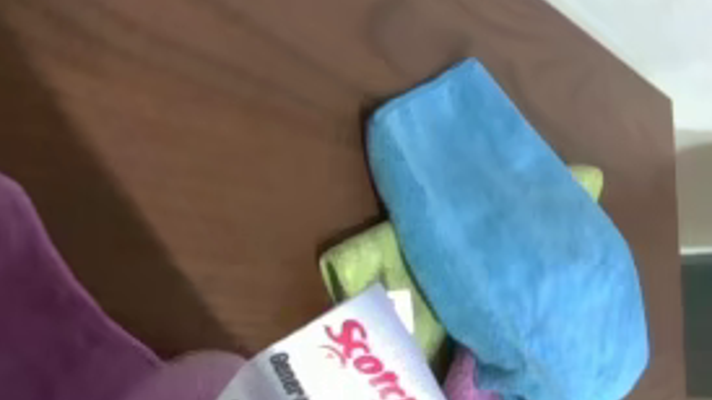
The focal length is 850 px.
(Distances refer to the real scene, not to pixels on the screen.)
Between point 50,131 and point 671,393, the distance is 71.1 cm.
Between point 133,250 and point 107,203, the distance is 2.0 cm.
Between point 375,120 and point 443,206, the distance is 5.6 cm.
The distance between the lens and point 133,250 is 30.1 cm.
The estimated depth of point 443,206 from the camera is 43.8 cm.
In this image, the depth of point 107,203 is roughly 29.3 cm.
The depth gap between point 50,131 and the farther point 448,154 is 18.9 cm.
